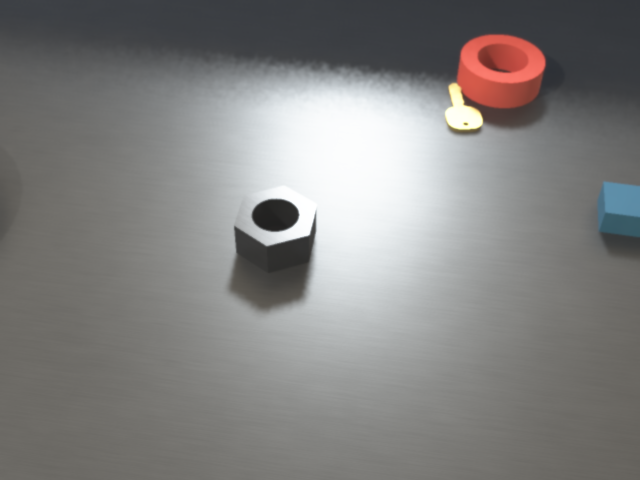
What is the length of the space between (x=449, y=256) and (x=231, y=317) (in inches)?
4.64

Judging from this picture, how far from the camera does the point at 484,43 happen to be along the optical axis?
55.6 centimetres

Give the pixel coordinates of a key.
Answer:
(461, 113)

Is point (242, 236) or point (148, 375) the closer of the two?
point (148, 375)

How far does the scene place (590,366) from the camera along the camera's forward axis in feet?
1.331

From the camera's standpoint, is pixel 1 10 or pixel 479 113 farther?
pixel 1 10

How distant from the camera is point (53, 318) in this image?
0.422m

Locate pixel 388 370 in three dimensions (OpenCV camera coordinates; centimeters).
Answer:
(3.2, 6.0, 40.3)

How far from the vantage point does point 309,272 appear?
44.4 cm

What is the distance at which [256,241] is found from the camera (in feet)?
1.420

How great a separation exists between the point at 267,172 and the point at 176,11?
18.4 centimetres

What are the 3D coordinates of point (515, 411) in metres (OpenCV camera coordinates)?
(0.087, 0.076, 0.388)

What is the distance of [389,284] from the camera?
0.439 m

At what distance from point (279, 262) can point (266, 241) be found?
1.6 cm

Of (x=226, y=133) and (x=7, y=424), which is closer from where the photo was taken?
(x=7, y=424)

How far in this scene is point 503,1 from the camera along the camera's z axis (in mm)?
628

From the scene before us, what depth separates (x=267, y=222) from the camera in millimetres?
464

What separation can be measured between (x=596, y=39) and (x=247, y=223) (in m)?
0.303
